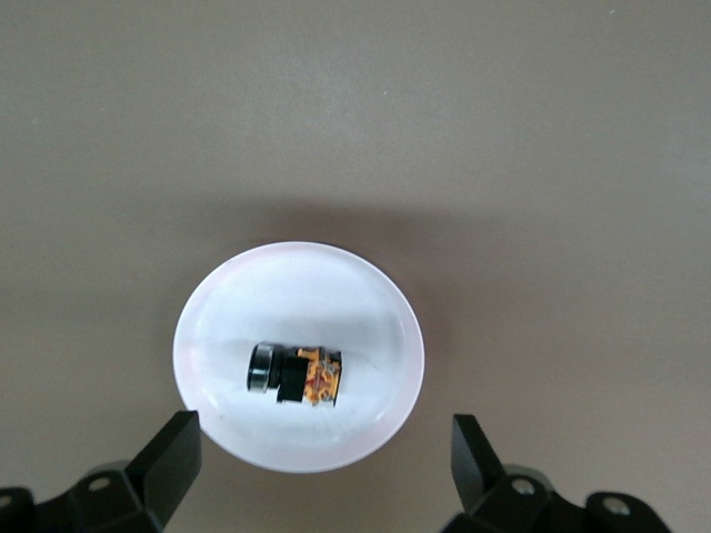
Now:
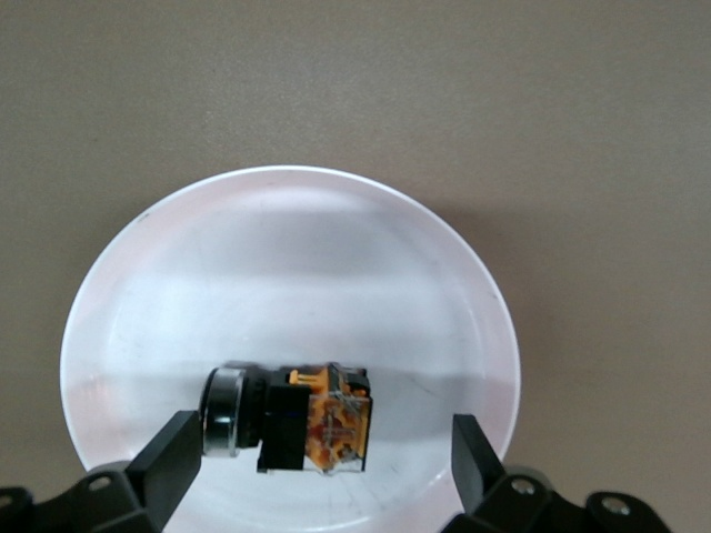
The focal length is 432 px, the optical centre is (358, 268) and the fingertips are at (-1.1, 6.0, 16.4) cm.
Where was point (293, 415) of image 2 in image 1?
[298, 372]
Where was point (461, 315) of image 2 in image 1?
[396, 325]
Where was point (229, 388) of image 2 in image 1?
[265, 356]
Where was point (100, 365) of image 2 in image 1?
[192, 338]
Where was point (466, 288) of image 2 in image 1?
[399, 310]
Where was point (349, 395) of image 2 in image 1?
[329, 364]
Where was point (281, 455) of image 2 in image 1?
[290, 393]
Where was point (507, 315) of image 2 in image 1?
[419, 333]
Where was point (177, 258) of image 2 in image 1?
[240, 282]
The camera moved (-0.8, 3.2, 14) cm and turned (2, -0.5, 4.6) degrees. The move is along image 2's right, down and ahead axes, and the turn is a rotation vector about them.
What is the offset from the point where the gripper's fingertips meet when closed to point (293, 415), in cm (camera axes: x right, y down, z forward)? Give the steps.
Same point in image 1: (298, 372)
Lens distortion: small
With the camera's turn undone = (298, 372) rotated by (-2, 0.5, -4.6) degrees = (311, 392)
Parallax in y = 392 - 415 = -23 px
Pixels from centre = 392 - 268 = 124 px
Depth = (focal length · move down - pixels from centre · move ahead) / parallax = (432 · 3.2 - 124 · 14) / (-23) = (1382.4 - 1736) / (-23) = -353.6 / (-23) = 15.4 cm
Right of the camera = (x - centre x) · depth / focal length = (293 - 358) · 15.4 / 432 = -2.3 cm
Down from the camera = (y - centre y) · depth / focal length = (415 - 268) · 15.4 / 432 = 5.2 cm
Offset = (right, down, depth) - fingertips = (-2.3, 5.2, 15.4) - (-1.1, 6.0, 16.4) = (-1.2, -0.8, -1.0) cm
Between the fingers? yes
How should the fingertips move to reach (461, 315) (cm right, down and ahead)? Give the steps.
Same point in image 1: (396, 325)
Lens distortion: small
With the camera's turn undone = (396, 325) rotated by (-2, 0.5, -4.6) degrees = (405, 337)
Parallax in x = 405 - 461 = -56 px
Pixels from centre = 405 - 358 = 47 px
Depth = (focal length · move right - pixels from centre · move ahead) / parallax = (432 · (-0.8) - 47 · 14) / (-56) = (-345.6 - 658) / (-56) = -1003.6 / (-56) = 17.9 cm
Right of the camera = (x - centre x) · depth / focal length = (461 - 358) · 17.9 / 432 = 4.3 cm
Down from the camera = (y - centre y) · depth / focal length = (315 - 268) · 17.9 / 432 = 1.9 cm
Offset = (right, down, depth) - fingertips = (4.3, 1.9, 17.9) - (-1.1, 6.0, 16.4) = (5.4, -4.1, 1.5) cm
Between the fingers? no
